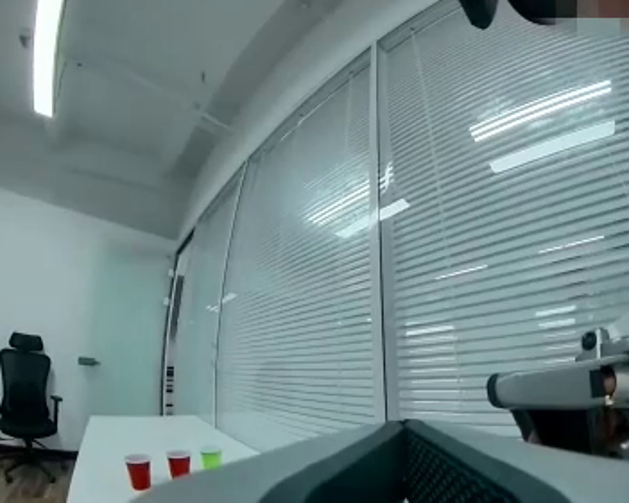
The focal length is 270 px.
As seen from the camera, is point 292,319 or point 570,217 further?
point 292,319

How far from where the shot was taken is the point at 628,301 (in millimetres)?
240

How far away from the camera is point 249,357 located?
114.1 cm

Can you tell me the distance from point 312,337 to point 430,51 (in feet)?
3.649

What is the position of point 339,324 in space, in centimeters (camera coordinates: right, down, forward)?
(6.7, 20.9, 75.8)

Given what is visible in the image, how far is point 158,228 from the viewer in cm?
344.7

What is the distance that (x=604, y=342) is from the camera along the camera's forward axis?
0.409ft

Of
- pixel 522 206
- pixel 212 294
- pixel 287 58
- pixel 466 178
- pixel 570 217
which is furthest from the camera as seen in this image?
pixel 287 58

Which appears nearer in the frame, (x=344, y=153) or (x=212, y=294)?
(x=344, y=153)

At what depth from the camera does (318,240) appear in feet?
3.195

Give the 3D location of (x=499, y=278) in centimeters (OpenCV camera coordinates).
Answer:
(35.4, 4.5, 44.0)

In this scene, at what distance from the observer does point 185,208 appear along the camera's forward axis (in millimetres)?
3701

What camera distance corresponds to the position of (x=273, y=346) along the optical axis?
1015mm

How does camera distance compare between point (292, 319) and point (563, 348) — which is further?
point (292, 319)

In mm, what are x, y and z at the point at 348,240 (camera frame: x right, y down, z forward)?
(103, -34, 839)

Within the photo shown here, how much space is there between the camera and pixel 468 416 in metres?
0.399

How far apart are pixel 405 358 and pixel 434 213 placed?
35.8 cm

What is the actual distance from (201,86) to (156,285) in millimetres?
2178

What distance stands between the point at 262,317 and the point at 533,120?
1.138 meters

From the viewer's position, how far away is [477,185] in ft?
1.779

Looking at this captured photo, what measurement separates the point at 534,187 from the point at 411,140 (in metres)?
0.414

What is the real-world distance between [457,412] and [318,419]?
442 millimetres

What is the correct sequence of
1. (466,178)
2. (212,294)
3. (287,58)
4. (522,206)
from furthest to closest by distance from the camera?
(287,58)
(212,294)
(466,178)
(522,206)
